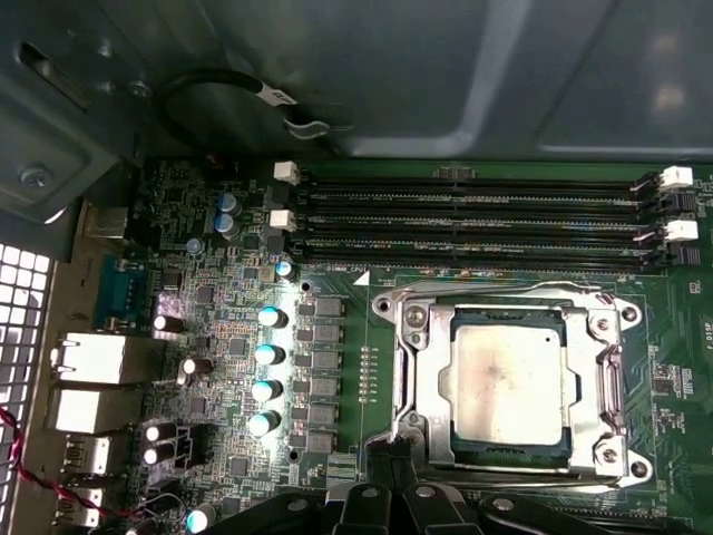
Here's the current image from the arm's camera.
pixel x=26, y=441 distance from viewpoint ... 145 mm
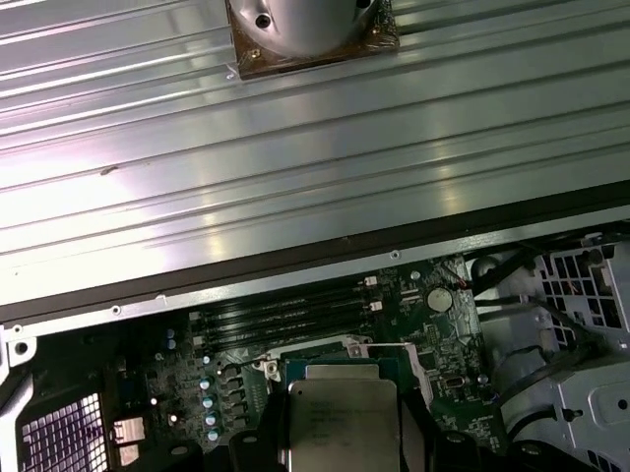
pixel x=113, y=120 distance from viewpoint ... 390 mm
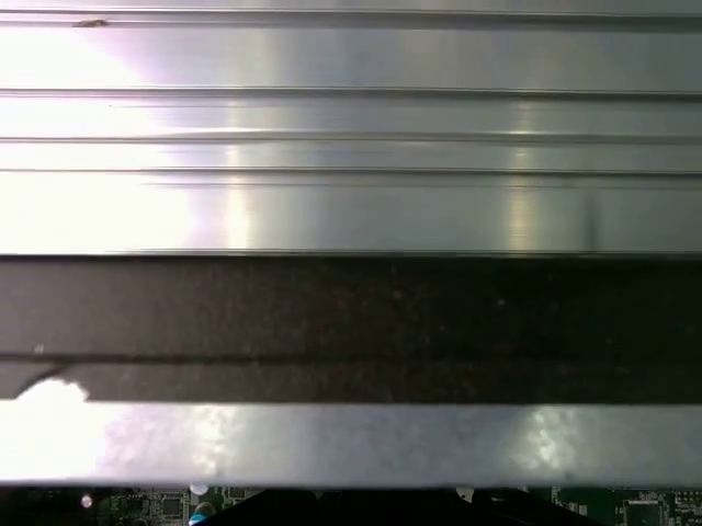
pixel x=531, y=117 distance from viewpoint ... 214 mm
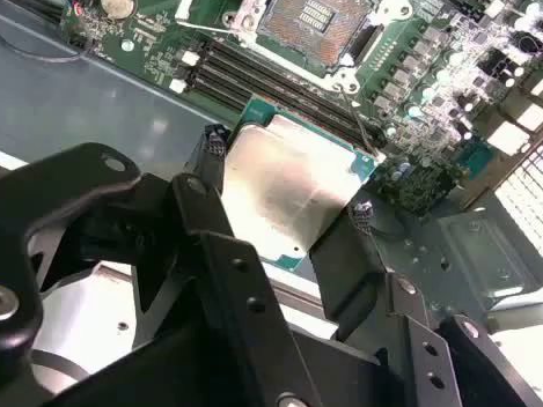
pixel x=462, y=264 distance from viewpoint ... 288 mm
